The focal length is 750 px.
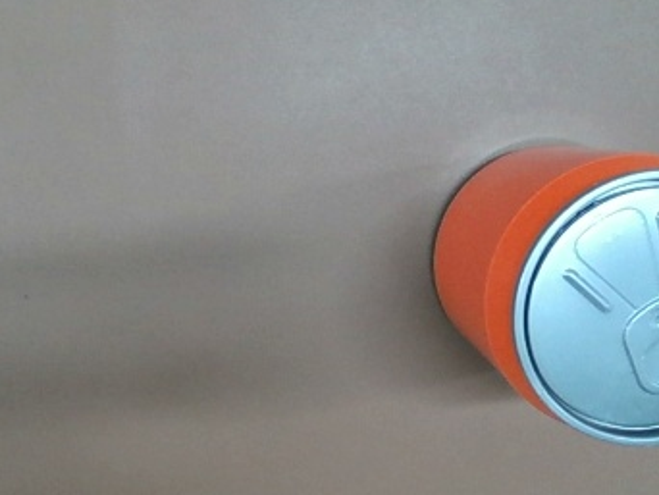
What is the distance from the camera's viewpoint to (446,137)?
0.618 metres

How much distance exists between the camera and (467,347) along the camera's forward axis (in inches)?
25.51

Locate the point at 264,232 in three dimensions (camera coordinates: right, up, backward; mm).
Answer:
(-54, 12, -623)

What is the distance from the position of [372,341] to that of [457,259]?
132 millimetres

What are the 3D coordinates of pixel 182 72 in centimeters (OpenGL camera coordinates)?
(-11.8, 13.9, -60.0)

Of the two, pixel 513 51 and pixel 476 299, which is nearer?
pixel 476 299

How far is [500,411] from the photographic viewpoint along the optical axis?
2.159 feet

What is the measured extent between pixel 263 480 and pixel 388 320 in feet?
0.606

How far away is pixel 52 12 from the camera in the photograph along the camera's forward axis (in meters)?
0.587

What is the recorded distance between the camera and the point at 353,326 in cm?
64.0

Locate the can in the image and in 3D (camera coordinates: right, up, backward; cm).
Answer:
[621,295], at (16.7, -2.8, -43.3)

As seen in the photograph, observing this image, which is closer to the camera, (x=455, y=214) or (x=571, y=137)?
(x=455, y=214)

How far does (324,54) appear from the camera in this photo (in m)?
0.603

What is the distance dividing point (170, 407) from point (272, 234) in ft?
0.586

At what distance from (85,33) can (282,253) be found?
9.22 inches

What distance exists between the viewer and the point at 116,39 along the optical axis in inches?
23.36

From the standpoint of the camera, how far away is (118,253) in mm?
621

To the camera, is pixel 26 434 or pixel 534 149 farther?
pixel 26 434
